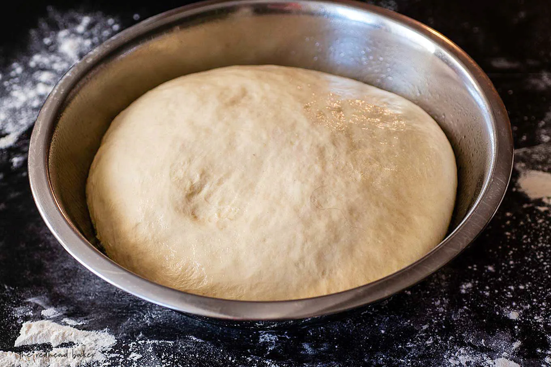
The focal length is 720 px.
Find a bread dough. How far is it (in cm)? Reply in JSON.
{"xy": [271, 184], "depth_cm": 41.3}
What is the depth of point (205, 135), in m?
0.43
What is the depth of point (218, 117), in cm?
44.1
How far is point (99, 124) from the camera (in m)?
0.49
